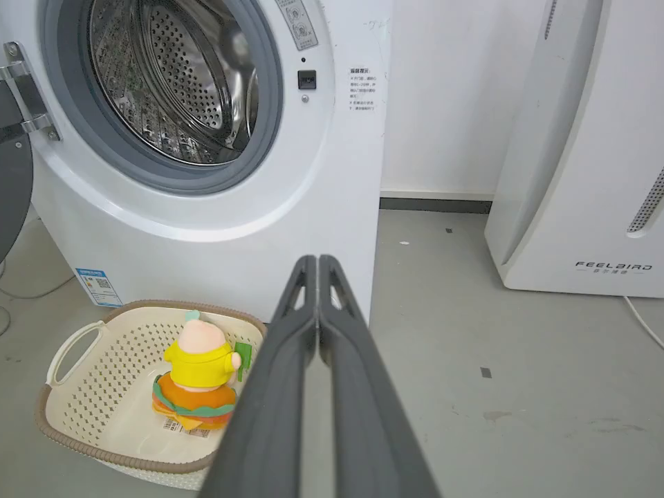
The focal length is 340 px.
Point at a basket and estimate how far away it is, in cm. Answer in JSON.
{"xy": [95, 416], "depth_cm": 52.9}
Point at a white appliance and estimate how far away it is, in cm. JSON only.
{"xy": [624, 199], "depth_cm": 56.8}
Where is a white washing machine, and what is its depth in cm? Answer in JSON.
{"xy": [188, 126], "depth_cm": 82.6}
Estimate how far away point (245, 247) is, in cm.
56.8
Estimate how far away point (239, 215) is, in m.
0.55
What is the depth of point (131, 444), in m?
0.53
